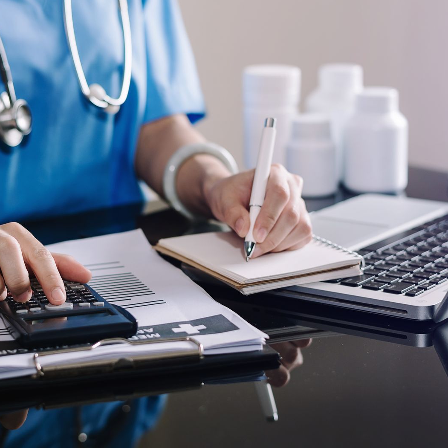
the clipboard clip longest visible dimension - 10.7 centimetres
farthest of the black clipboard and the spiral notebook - the spiral notebook
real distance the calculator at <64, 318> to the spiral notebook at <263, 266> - 19.2 centimetres
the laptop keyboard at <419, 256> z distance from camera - 93.3 centimetres
